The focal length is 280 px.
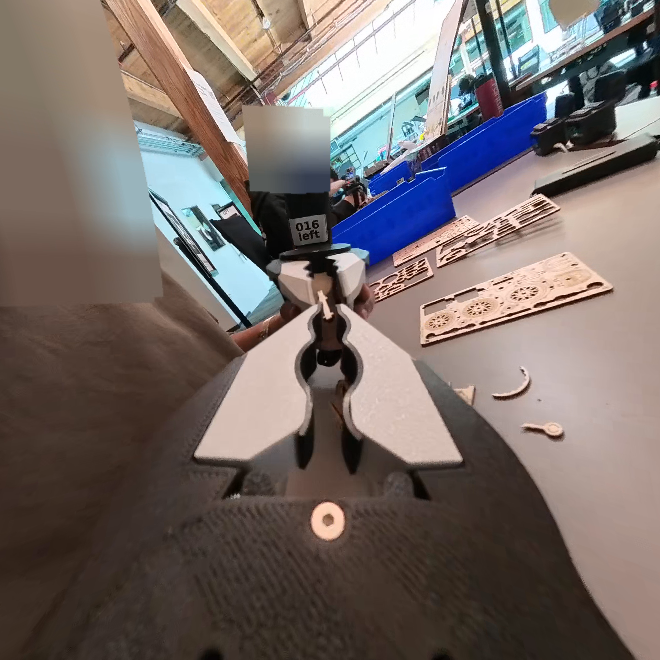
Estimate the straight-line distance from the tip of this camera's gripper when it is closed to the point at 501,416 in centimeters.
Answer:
15.2

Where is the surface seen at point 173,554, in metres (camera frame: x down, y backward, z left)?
(0.037, -0.046, 0.026)

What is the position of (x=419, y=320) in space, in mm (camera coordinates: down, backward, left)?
(-13, -361, -116)

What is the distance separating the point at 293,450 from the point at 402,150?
4.132 metres

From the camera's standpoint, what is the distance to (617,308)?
21.7 centimetres

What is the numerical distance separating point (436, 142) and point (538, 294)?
90.6 centimetres

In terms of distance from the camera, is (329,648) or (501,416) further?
(501,416)

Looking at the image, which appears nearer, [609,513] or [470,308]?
[609,513]

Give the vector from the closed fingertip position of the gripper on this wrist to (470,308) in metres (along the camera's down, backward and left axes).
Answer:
(-0.010, -0.163, -0.160)

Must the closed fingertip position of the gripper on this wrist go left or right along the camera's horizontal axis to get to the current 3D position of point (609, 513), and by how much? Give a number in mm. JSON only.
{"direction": "right", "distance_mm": 133}

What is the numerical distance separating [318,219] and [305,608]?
0.956 ft

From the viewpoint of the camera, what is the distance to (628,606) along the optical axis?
109 mm

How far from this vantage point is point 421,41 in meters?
4.802

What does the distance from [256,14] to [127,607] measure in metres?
6.145

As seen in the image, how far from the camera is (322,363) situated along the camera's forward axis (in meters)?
0.310

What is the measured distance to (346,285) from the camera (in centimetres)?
17.8

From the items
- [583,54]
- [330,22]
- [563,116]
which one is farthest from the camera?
[330,22]

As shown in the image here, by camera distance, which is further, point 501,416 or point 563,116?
point 563,116

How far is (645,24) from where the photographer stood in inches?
57.41

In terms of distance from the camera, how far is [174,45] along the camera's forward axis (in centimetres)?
158.6

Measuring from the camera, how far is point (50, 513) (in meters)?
0.146

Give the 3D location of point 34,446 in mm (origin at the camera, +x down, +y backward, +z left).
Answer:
(65, -154, 164)

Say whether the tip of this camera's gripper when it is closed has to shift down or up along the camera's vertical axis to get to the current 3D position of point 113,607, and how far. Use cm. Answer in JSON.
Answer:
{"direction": "down", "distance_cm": 5.5}

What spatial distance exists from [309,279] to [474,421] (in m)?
0.134

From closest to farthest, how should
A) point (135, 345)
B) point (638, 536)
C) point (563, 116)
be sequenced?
1. point (638, 536)
2. point (135, 345)
3. point (563, 116)

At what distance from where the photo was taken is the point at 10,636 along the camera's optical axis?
0.121 metres

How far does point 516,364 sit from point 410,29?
23.039ft
